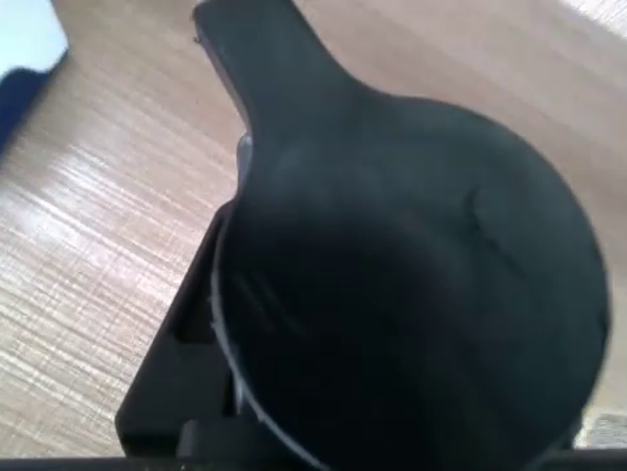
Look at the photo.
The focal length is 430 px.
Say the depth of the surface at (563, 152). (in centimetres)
32.9 cm
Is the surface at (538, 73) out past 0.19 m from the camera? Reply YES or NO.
YES
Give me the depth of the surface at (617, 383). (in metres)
0.279 m
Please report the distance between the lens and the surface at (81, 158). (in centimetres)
22.0 cm
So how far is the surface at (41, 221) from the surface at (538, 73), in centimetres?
36.1 cm
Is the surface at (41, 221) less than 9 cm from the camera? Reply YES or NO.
NO
